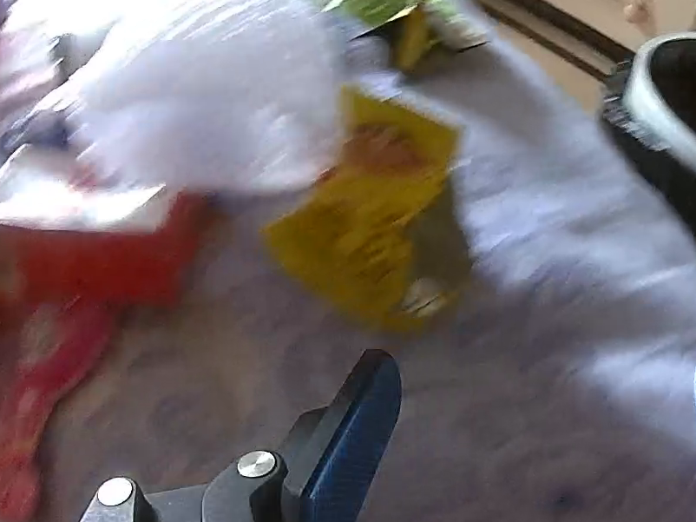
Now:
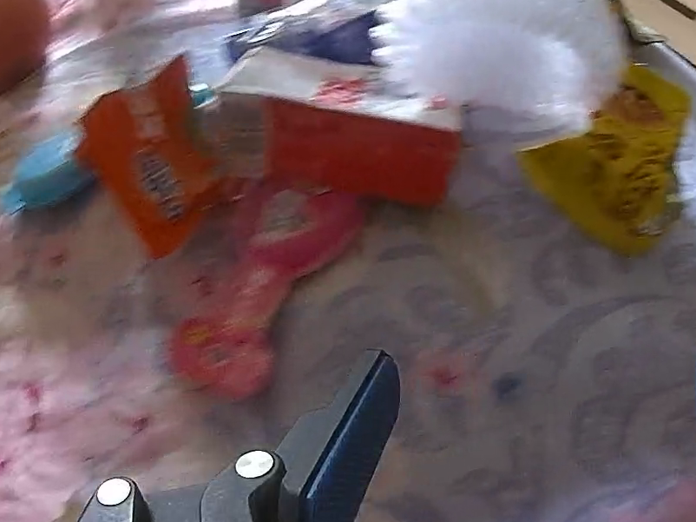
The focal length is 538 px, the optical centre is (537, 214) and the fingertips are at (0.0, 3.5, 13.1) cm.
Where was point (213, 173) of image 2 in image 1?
out of view
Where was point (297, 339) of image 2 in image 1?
[60, 461]
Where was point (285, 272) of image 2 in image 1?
[46, 393]
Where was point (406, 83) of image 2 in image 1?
[128, 175]
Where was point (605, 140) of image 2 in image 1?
[328, 212]
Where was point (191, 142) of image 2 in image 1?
out of view
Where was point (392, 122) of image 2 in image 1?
[100, 231]
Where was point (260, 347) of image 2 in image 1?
[31, 471]
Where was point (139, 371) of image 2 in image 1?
out of view
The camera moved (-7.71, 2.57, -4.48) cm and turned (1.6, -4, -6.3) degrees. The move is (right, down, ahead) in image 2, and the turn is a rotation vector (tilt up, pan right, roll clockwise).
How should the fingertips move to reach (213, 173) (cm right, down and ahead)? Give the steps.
Match in image 1: out of view, so can't triangulate
Estimated depth ≈ 16.6 cm
Right of the camera ≈ -11.5 cm
Down from the camera ≈ -1.5 cm
From the fingertips = (right, down, depth) - fingertips = (-11.5, -1.5, 16.6) - (0.0, 3.5, 13.1) = (-11.5, -5.0, 3.5) cm
Between the fingers? no
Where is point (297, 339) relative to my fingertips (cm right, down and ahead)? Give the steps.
Match in image 1: (60, 461)
Lens distortion: too large to triangulate
Estimated depth ≈ 16.3 cm
Right of the camera ≈ -8.0 cm
Down from the camera ≈ 4.2 cm
From the fingertips = (right, down, depth) - fingertips = (-8.0, 4.2, 16.3) - (0.0, 3.5, 13.1) = (-8.0, 0.7, 3.2) cm
Between the fingers? no
